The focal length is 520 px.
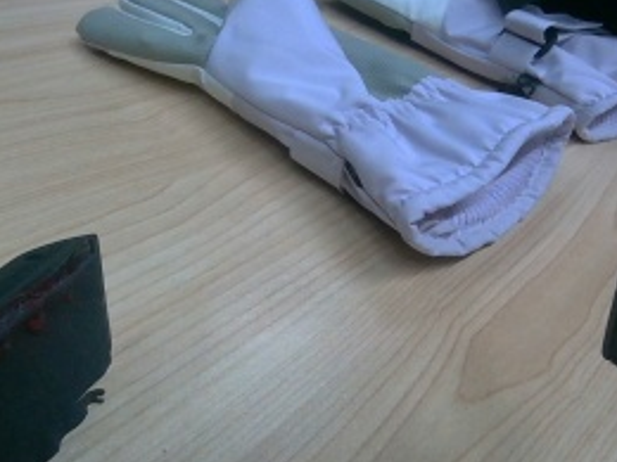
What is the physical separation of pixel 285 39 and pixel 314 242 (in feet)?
0.314

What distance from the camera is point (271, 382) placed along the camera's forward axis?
0.456 feet

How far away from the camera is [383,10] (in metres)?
0.336

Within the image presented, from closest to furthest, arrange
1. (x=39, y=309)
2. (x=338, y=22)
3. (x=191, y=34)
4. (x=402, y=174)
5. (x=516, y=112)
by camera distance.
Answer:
(x=39, y=309) → (x=402, y=174) → (x=516, y=112) → (x=191, y=34) → (x=338, y=22)

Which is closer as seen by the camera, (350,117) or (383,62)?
(350,117)

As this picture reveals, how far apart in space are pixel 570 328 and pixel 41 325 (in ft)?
0.536

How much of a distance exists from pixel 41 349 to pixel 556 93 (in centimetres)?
30.1

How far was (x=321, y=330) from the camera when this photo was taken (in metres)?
0.156

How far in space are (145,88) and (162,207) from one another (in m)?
0.095

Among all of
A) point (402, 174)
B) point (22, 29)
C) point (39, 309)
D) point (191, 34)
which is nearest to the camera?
point (39, 309)

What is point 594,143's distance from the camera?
0.280 meters

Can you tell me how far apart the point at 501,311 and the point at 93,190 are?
15.2cm

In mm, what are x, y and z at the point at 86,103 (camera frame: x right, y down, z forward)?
(-103, -60, 238)

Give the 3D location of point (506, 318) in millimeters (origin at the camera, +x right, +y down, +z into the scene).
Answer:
(66, 29, 171)

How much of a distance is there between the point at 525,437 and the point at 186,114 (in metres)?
0.192

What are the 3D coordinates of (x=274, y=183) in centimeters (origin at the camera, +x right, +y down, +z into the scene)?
(-1.4, -1.9, 21.1)

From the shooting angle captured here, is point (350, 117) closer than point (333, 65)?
Yes

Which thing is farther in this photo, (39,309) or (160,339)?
(160,339)

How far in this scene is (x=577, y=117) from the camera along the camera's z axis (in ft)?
0.910

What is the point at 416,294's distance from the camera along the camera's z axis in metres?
0.173

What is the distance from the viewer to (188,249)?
0.570 ft

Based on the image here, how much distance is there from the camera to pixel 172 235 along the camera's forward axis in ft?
0.584

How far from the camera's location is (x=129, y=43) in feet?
0.829
